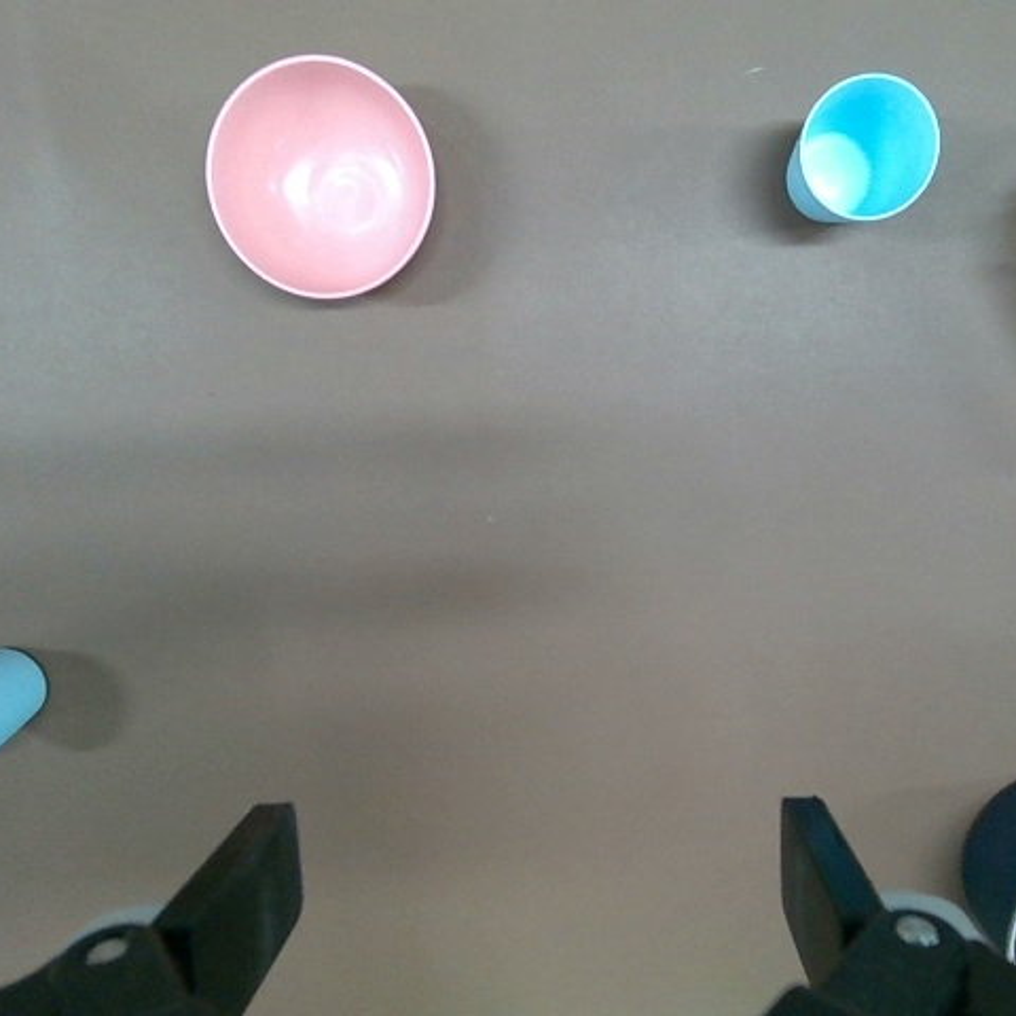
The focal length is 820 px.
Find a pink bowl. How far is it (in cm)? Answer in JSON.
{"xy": [322, 180], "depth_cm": 51.0}
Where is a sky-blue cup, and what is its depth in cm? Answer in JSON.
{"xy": [868, 149], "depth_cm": 50.6}
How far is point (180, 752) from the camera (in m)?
0.61
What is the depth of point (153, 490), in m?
0.57
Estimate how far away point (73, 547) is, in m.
0.57
